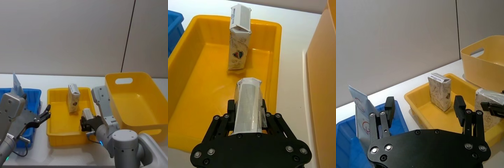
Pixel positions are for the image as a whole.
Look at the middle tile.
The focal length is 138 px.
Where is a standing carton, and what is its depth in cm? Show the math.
Pixel: (239, 38)
Edges: (229, 36), (250, 37)
Span in pixels = sqrt((250 - 229)^2 + (37 - 36)^2) = 21 px
Real span: about 3.2 cm
Distance from the camera = focal length * real span / span in pixels = 138 * 3.2 / 21 = 21.0 cm
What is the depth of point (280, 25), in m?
0.26
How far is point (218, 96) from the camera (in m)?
0.26
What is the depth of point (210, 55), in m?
0.31
